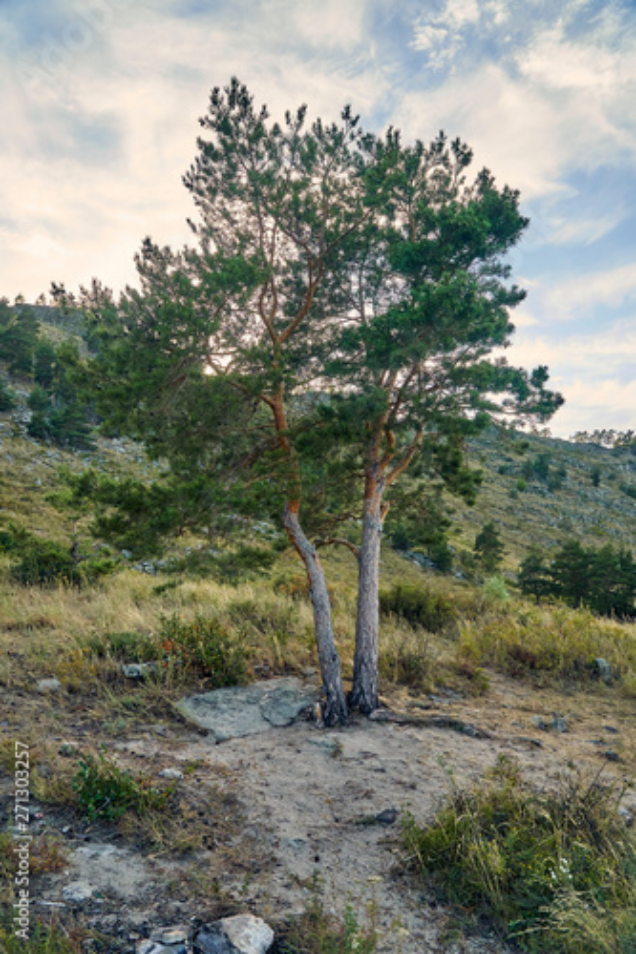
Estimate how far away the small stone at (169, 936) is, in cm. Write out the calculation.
Opposite edges: (151, 937), (187, 935)
Actual span ≈ 22.4 cm
Apparent span = √((187 − 151)² + (937 − 935)²) = 36 px
Focal length ≈ 480 px
Distance = focal length × actual span ÷ apparent span = 480 × 22.4 ÷ 36 = 298.7 cm
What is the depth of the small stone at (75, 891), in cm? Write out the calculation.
Opposite edges: (62, 891), (92, 891)
Actual span ≈ 21.1 cm
Apparent span = 92 − 62 = 30 px
Distance = focal length × actual span ÷ apparent span = 480 × 21.1 ÷ 30 = 337.6 cm
